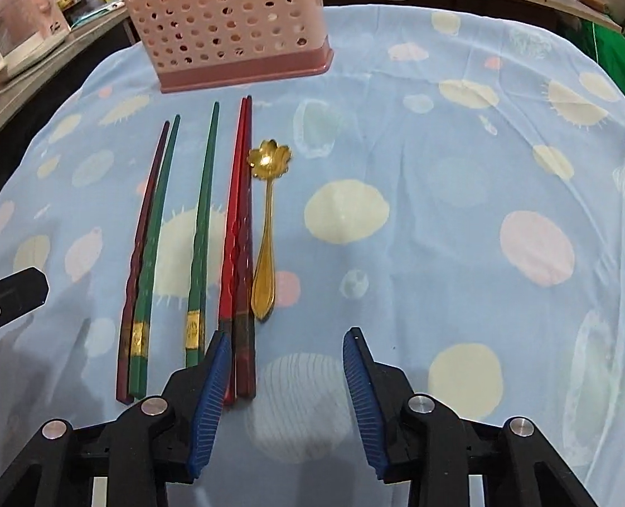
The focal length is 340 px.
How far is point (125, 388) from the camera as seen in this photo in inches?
5.50

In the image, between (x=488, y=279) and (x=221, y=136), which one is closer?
(x=488, y=279)

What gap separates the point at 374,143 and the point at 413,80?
9.6 cm

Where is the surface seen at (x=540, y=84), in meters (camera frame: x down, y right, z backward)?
(-0.151, 0.210, -0.236)

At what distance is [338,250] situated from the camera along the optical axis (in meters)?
0.174

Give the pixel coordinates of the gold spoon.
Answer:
[267,226]

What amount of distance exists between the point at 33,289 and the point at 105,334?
0.052 meters

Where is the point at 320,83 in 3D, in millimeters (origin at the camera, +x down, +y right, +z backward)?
(-147, 9, -273)

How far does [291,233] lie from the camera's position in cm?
18.5

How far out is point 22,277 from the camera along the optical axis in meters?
0.116

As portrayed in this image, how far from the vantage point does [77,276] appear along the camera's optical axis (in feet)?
0.623

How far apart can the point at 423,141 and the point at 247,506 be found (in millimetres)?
227

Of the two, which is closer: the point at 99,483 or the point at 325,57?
the point at 99,483

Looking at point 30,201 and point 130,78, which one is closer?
point 30,201

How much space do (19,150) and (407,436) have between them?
0.838 m

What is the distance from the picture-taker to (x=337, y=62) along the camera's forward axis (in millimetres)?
297

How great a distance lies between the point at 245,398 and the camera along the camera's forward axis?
0.451ft

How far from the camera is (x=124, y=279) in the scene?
0.601ft
